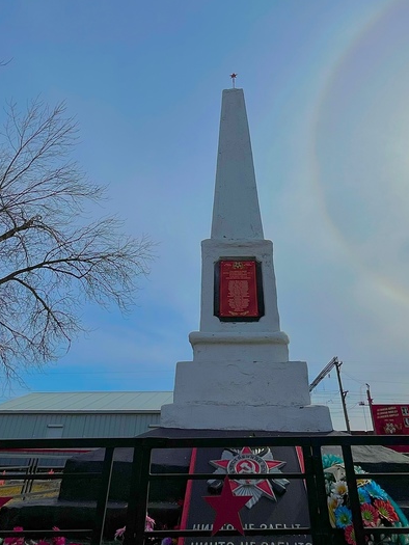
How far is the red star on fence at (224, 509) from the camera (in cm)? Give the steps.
Opposite edges: (226, 477), (242, 534)
Real size ≈ 33.1 cm
Apparent size = sqrt((242 - 226)^2 + (534 - 477)^2) = 59 px
Focal length ≈ 450 px
Distance from the camera = focal length * real size / apparent size = 450 * 33.1 / 59 = 252.5 cm
